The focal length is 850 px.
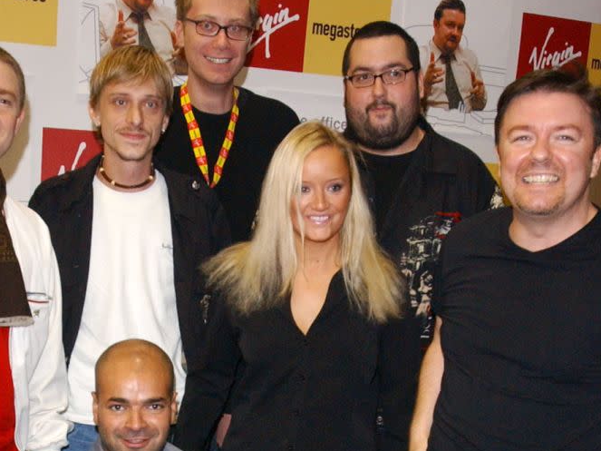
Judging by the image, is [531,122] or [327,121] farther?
[327,121]

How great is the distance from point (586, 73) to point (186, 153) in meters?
1.77

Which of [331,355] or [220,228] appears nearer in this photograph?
[331,355]

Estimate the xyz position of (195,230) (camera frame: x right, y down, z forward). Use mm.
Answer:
(-417, 18, 3353)

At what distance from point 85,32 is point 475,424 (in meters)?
2.94

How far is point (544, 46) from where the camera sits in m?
5.45

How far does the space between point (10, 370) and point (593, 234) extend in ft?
6.11

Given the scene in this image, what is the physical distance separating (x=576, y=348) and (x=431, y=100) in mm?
3058

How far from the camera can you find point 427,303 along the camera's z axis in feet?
11.3

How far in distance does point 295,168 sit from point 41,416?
1.24 m

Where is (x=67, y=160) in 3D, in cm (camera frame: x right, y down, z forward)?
(-124, -35, 446)

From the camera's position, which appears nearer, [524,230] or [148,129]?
[524,230]

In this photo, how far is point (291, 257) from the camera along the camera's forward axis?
3.08m

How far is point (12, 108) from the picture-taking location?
2.81 metres

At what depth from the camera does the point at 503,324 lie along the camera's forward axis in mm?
2517

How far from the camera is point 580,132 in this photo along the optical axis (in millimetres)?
2495

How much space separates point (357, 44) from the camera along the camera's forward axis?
3.71m

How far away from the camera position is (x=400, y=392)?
3.02 meters

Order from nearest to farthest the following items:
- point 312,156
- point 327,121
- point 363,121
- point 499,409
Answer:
point 499,409
point 312,156
point 363,121
point 327,121

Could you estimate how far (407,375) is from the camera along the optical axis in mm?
3025

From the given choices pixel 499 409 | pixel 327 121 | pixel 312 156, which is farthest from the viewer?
pixel 327 121

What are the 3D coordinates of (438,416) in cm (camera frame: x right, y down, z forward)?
(43, 60, 271)

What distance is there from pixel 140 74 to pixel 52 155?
54.1 inches
